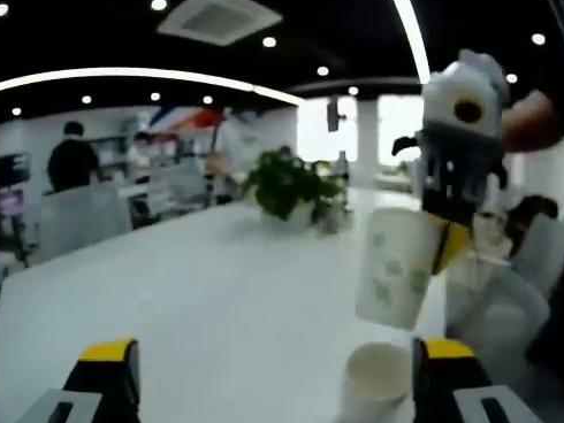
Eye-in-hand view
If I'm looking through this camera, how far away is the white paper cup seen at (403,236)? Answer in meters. Roughly 0.154 m from the viewpoint.
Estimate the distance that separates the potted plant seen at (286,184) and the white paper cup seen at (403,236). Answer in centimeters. Around 67.8 cm.
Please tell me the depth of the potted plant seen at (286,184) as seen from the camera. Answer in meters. 0.807 m.
